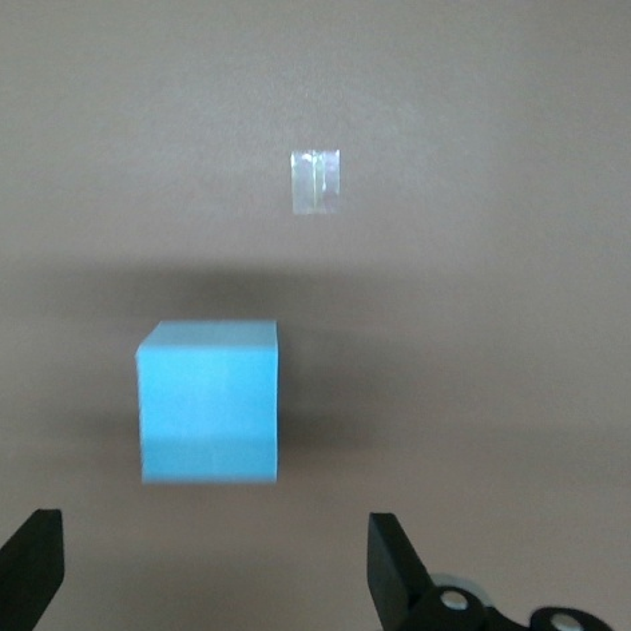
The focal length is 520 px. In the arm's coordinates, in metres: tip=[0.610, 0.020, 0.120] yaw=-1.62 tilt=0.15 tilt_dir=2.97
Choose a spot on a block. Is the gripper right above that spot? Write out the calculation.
Block: pixel (209, 401)
Where the gripper would land: (229, 430)
Gap right in the picture ≈ -0.009 m
Gap up in the picture ≈ 0.014 m
Picture right, in the arm's axes = (cos(yaw), sin(yaw)) = (cos(-1.62), sin(-1.62)) = (-0.049, -0.999)
Picture up, in the arm's axes = (-sin(yaw), cos(yaw)) = (0.999, -0.049)
Move = gap right · picture right + gap up · picture up = -0.009 · (-0.049, -0.999) + 0.014 · (0.999, -0.049) = (0.014, 0.008) m
Target = tip + move = (0.610, 0.020) + (0.014, 0.008) = (0.624, 0.028) m
Distance to move = √(0.014² + 0.008²) = 0.016 m
Lined up (within 0.02 m)? 0.016 < 0.02, so yes
